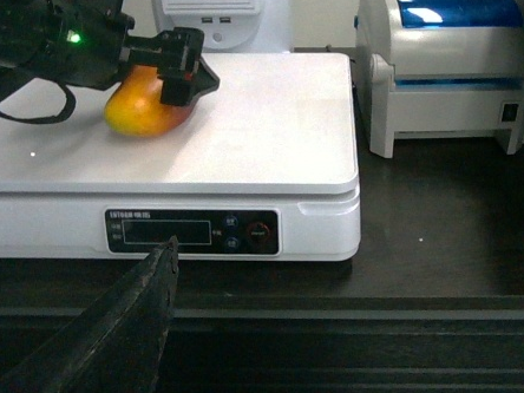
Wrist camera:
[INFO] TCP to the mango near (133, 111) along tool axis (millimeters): 259
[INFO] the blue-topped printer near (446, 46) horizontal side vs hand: right
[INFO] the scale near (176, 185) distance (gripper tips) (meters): 0.274
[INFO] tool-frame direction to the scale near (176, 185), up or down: down
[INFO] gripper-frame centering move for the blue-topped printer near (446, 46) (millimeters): right: 108, then down: 80
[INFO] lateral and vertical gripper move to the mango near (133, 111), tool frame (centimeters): left: 16.2, then down: 9.2
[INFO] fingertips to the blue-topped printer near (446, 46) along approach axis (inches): 15.3
